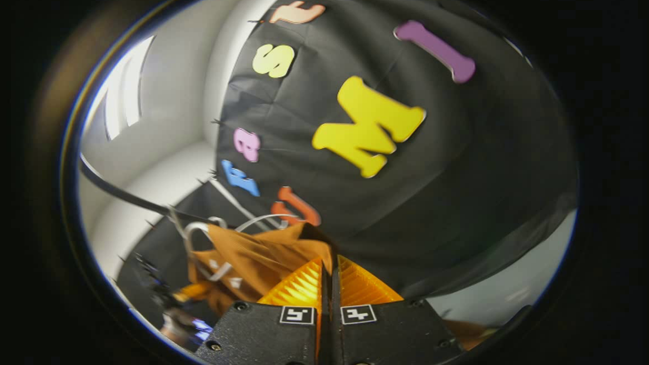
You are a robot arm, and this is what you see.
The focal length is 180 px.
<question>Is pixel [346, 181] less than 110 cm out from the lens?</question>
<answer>Yes</answer>
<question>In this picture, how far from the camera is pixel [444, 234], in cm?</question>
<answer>The estimated depth of pixel [444, 234] from the camera is 68.5 cm.</answer>
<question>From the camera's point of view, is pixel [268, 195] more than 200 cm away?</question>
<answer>No</answer>
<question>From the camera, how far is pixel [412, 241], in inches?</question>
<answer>From the lens, pixel [412, 241] is about 31.4 in away.</answer>
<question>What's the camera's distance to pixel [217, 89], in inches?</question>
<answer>Pixel [217, 89] has a depth from the camera of 49.5 in.</answer>
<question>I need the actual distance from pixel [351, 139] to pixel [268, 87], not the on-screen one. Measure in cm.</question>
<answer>Measured point to point, pixel [351, 139] and pixel [268, 87] are 47.1 cm apart.</answer>
